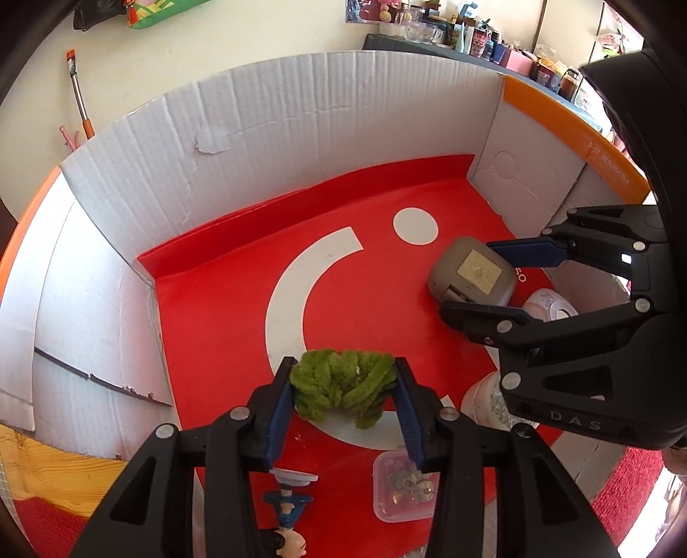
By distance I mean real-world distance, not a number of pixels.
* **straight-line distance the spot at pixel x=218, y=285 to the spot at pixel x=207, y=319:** 2.3 cm
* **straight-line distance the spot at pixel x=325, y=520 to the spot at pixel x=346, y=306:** 11.3 cm
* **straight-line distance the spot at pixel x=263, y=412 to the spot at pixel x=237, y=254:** 11.0 cm
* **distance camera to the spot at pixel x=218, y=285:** 14.6 cm
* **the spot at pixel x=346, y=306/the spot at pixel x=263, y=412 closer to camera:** the spot at pixel x=263, y=412
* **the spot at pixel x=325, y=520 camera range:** 9.0 cm
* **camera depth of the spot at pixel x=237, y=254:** 15.5 cm
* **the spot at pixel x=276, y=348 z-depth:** 13.1 cm
